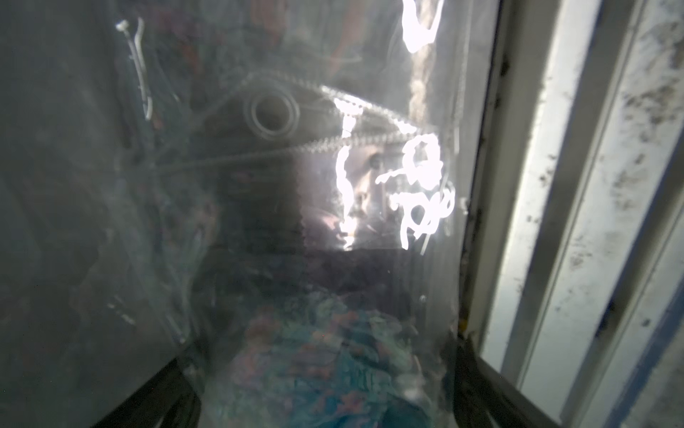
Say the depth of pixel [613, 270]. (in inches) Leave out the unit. 2.9
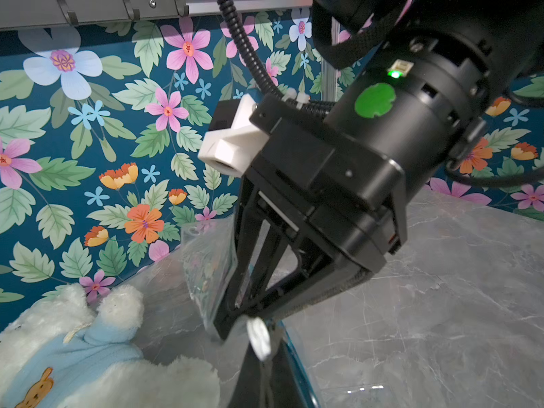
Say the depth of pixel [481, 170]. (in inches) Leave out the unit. 21.4
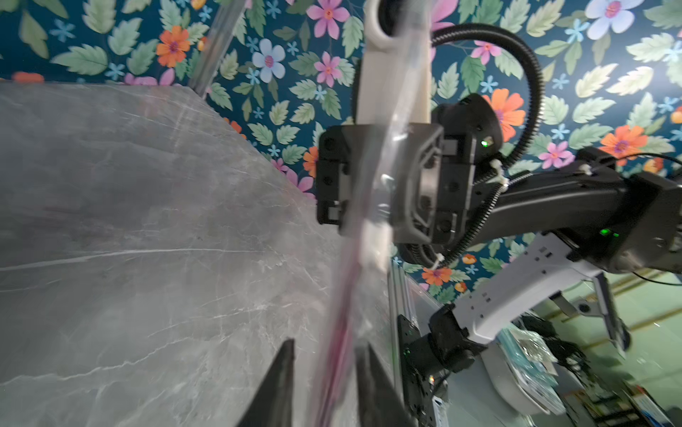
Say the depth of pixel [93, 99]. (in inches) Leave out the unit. 15.1
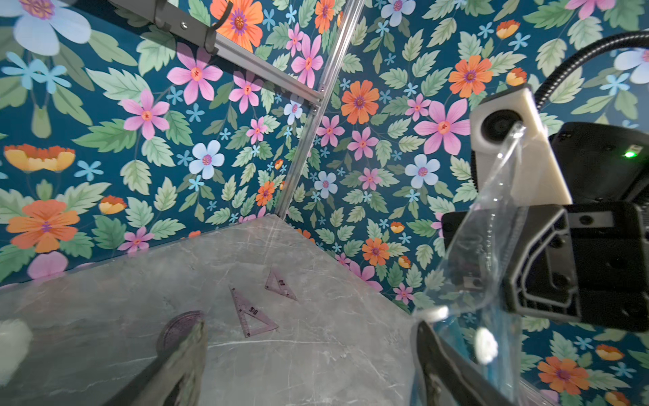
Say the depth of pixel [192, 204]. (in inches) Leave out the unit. 21.2
